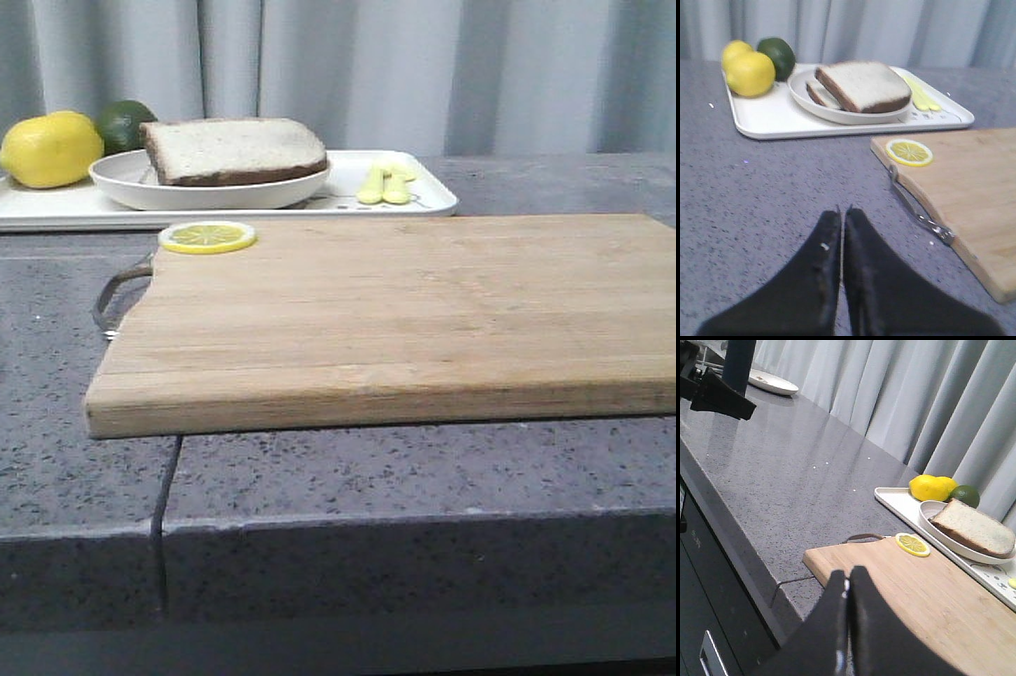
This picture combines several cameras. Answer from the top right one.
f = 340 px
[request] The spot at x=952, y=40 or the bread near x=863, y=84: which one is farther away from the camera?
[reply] spot at x=952, y=40
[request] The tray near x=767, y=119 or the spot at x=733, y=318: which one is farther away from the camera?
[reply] tray near x=767, y=119
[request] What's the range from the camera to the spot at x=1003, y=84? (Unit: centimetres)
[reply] 79.3
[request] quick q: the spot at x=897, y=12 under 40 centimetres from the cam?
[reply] No
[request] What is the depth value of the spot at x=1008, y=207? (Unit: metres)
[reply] 0.355
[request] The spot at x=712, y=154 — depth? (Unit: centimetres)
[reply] 39.5
